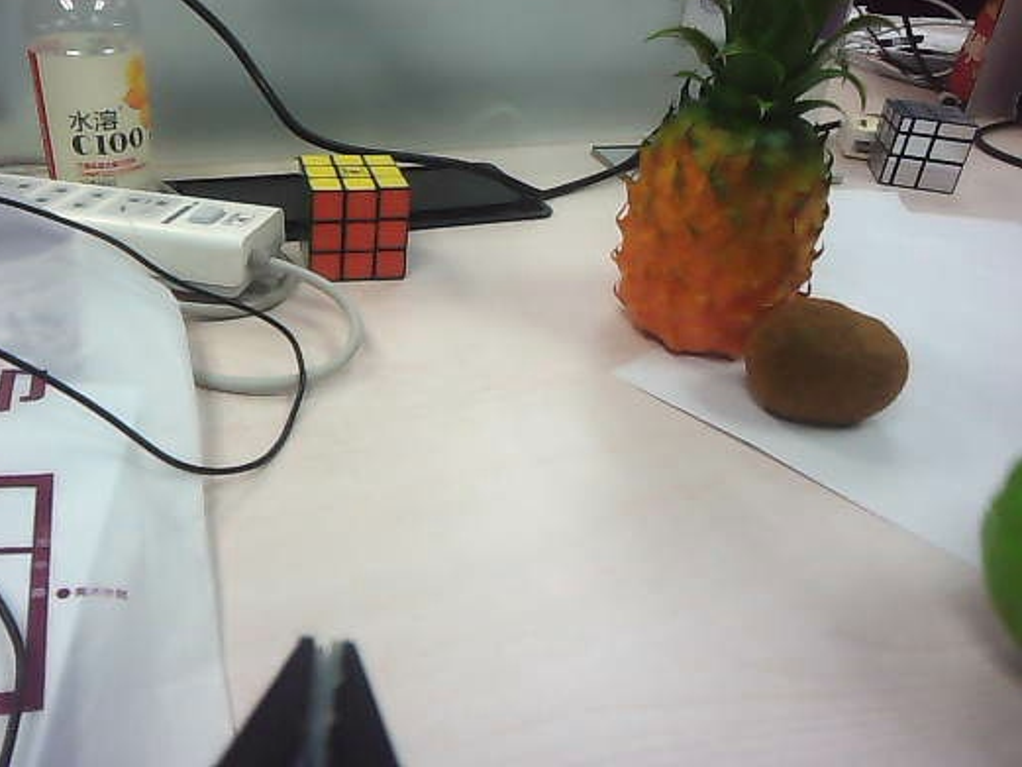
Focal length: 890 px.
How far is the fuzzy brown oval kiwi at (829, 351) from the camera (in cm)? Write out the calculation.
Physical size ≈ 5.7 cm
Edge pixels: (806, 424), (845, 306)
Size in the image = √((845 − 806)² + (424 − 306)²) = 124 px
Depth = focal length × physical size / size in the image = 890 × 5.7 / 124 = 40.9 cm
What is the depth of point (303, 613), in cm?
30.3
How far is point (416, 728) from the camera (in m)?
0.268
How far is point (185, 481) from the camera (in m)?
0.338
